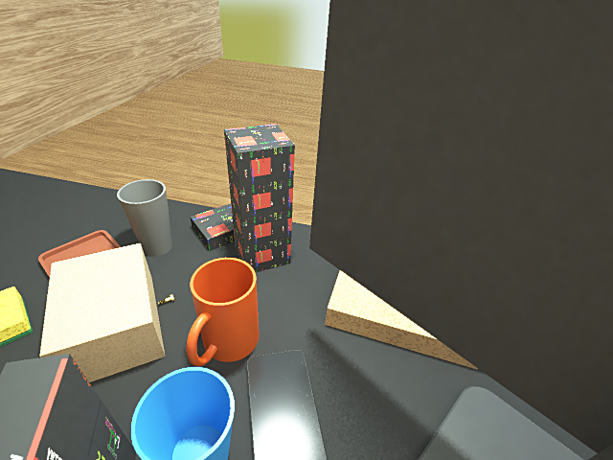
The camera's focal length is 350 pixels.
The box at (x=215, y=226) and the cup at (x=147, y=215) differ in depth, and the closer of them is the cup.
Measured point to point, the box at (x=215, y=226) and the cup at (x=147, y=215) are 112 millimetres apart.
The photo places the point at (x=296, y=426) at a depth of 358 millimetres.
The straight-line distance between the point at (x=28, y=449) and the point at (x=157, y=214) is 354 millimetres.
